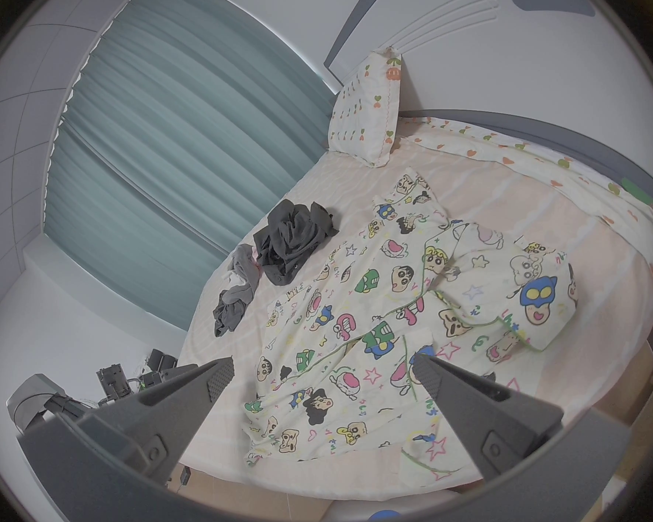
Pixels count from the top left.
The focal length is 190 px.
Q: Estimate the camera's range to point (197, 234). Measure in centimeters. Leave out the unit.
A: 158.2
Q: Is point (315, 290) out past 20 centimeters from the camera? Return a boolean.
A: true
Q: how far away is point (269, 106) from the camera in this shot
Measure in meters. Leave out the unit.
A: 1.169
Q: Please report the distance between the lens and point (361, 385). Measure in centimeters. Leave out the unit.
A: 24.2
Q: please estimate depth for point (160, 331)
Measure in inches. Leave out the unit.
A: 78.4
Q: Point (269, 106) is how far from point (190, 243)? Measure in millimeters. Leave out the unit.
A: 1416
